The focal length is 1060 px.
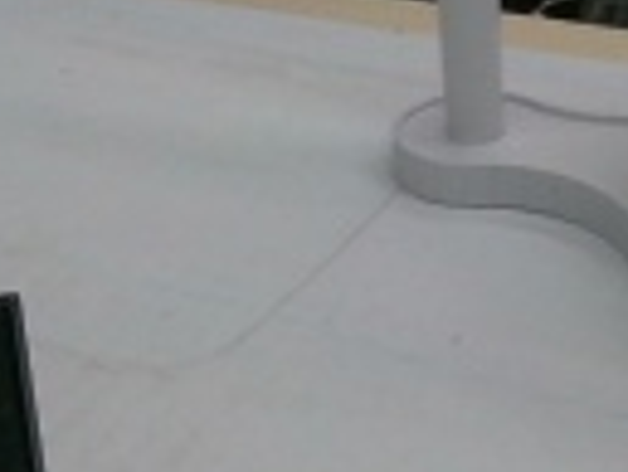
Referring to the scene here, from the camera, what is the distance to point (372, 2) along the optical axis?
1.804ft

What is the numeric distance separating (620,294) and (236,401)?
4.45 inches

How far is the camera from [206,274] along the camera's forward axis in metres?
0.333

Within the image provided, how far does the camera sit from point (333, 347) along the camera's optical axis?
0.965ft

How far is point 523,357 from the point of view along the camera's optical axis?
0.918ft

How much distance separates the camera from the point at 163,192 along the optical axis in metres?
0.381

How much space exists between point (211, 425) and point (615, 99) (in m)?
0.214

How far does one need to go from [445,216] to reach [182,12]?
240 mm

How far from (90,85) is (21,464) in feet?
1.290

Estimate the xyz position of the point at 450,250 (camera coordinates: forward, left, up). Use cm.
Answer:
(32.7, -4.3, -0.5)

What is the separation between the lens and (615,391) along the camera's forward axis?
0.264m

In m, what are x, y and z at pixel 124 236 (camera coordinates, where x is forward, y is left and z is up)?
(0.358, 0.061, 0.000)

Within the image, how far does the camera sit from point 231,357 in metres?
0.296

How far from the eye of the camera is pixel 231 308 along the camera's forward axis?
1.039 ft

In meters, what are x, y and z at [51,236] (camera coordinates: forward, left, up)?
(0.363, 0.086, 0.000)

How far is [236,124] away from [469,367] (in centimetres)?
17.5

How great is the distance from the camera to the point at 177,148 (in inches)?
16.08
